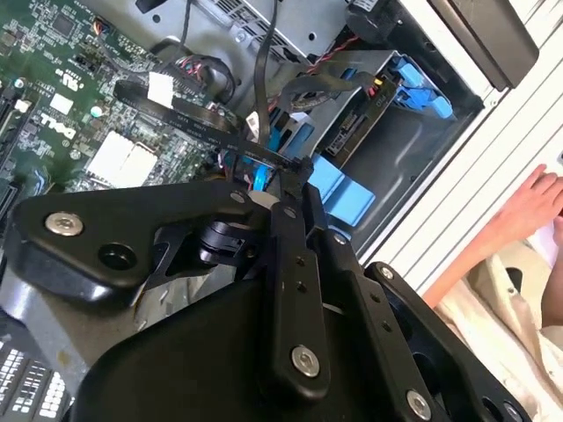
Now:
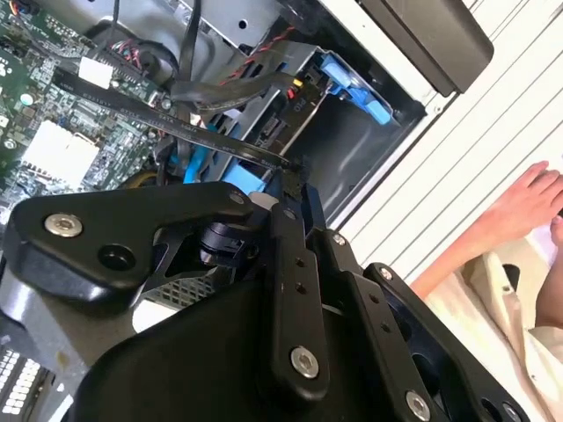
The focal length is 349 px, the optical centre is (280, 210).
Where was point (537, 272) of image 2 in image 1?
[540, 273]
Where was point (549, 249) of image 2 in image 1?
[550, 249]
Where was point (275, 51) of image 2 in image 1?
[334, 61]
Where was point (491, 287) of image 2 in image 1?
[496, 290]
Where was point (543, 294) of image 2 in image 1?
[547, 294]
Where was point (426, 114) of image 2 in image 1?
[483, 107]
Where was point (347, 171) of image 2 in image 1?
[404, 164]
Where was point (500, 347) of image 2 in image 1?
[515, 347]
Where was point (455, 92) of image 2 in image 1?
[508, 88]
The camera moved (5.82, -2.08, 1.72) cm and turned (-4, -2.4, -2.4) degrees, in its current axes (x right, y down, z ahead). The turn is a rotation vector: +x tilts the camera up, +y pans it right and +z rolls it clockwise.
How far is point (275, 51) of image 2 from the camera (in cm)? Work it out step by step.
In image 1: (334, 61)
Lens distortion: small
Corrected for the turn = (334, 61) rotated by (4, 2.4, 2.4) degrees = (358, 33)
Disparity in x = 358 - 275 = 83 px
Pixels from centre = 358 - 280 = 78 px
Depth = (focal length × move right - pixels from centre × move ahead) / disparity = (349 × 5.82 - 78 × 1.72) / 83 = (2031.18 - 134.16) / 83 = 1897.02 / 83 = 22.9 cm
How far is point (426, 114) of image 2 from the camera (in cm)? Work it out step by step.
In image 1: (483, 107)
Lens distortion: small
Corrected for the turn = (483, 107) rotated by (4, 2.4, 2.4) degrees = (513, 86)
Disparity in x = 513 - 426 = 87 px
Pixels from centre = 513 - 280 = 233 px
Depth = (focal length × move right - pixels from centre × move ahead) / disparity = (349 × 5.82 - 233 × 1.72) / 87 = (2031.18 - 400.76) / 87 = 1630.42 / 87 = 18.7 cm
